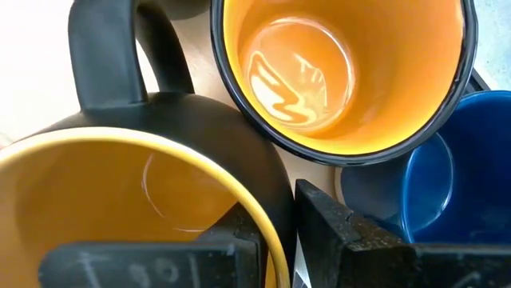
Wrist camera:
How far should the end effector advance along its axis to be level with the dark blue mug, in mm?
84 mm from the fingertips.
how far from the handle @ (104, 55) are the gripper tips right now
In mm, please.
roughly 79 mm
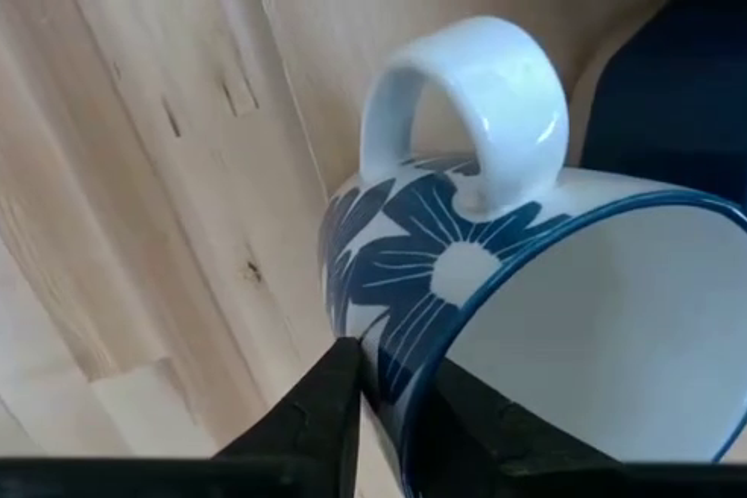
how far from the handle @ (466, 105) are the gripper tips right now
In mm, please.
roughly 55 mm
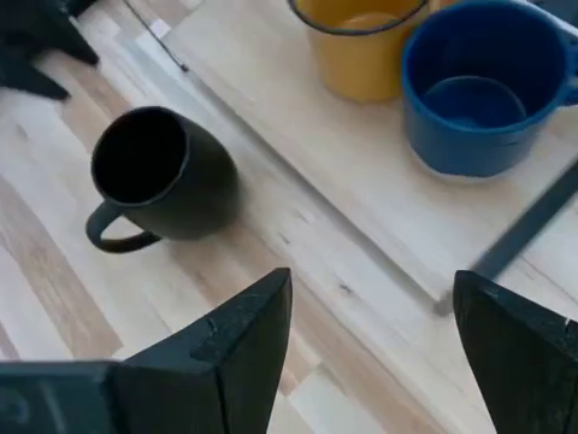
how far from the blue mug @ (491, 83) are the gripper tips right now
In mm, please.
roughly 273 mm
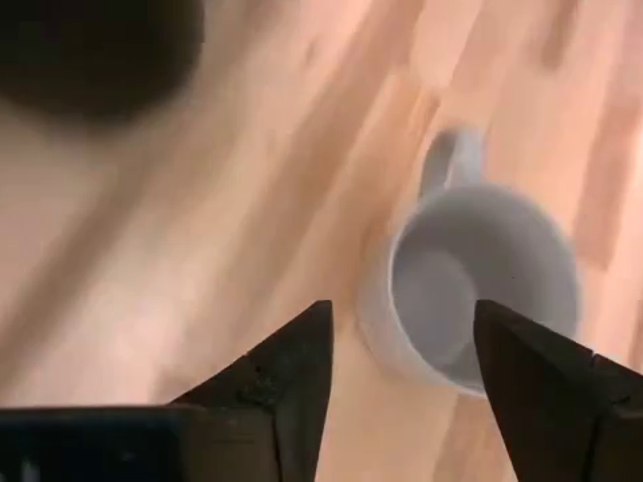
how far from the mug @ (482, 287) are the gripper tips right now
In mm, please.
roughly 206 mm
